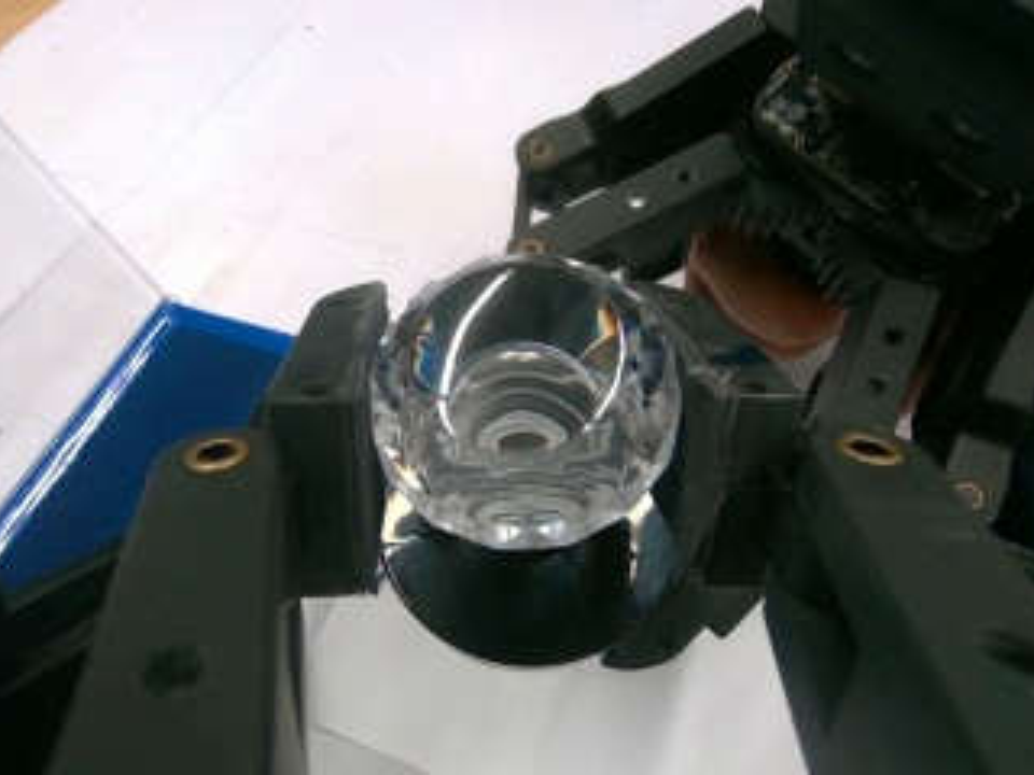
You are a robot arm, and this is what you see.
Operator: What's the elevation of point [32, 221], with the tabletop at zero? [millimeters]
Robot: 56
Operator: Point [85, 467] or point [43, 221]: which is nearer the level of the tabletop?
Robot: point [85, 467]
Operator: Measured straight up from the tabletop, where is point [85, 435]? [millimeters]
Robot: 17
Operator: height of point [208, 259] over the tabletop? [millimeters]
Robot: 0
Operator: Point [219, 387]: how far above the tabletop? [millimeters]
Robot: 15
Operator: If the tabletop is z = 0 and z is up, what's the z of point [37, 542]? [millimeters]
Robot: 15
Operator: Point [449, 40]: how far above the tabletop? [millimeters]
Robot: 0
